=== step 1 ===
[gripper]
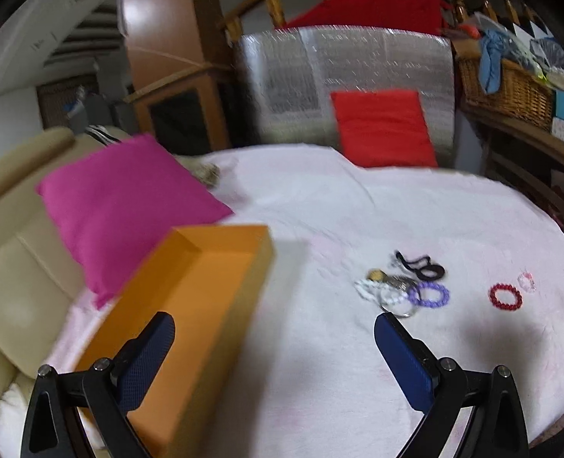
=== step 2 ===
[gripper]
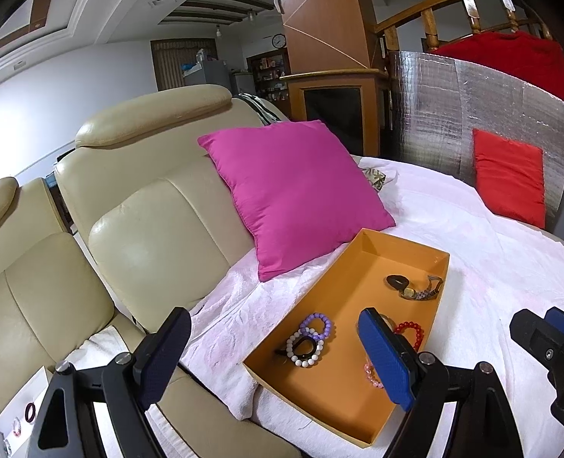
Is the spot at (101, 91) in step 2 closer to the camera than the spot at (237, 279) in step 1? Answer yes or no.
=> no
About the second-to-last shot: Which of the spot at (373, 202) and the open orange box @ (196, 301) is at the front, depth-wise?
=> the open orange box @ (196, 301)
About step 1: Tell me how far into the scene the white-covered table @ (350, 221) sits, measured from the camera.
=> about 426 millimetres
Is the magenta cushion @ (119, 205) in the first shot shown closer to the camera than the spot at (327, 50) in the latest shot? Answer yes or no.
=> yes
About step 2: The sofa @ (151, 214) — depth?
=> about 435 millimetres
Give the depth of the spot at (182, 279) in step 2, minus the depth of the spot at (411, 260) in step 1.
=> 107 millimetres
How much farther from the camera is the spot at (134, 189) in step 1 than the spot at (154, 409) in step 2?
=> 155 millimetres
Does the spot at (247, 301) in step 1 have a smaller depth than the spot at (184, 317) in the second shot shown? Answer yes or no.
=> no
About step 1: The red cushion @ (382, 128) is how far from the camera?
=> about 798 millimetres
